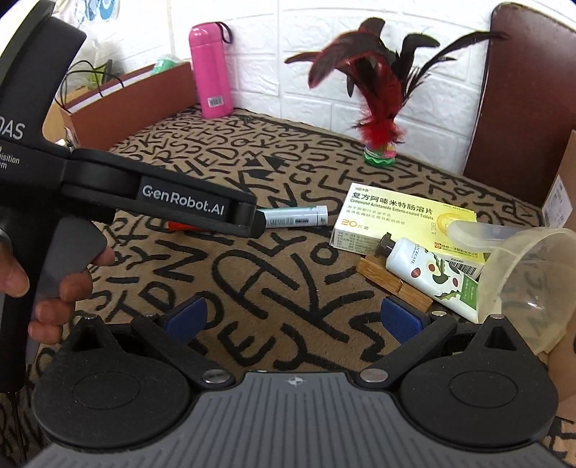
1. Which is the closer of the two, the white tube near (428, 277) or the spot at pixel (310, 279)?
white tube near (428, 277)
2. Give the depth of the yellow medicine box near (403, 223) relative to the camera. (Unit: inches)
7.7
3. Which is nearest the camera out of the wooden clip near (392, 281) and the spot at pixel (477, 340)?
spot at pixel (477, 340)
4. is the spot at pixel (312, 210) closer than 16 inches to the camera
yes
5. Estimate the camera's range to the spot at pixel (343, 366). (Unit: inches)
5.6
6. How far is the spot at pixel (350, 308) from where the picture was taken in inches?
6.7
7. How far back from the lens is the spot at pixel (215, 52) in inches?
15.6
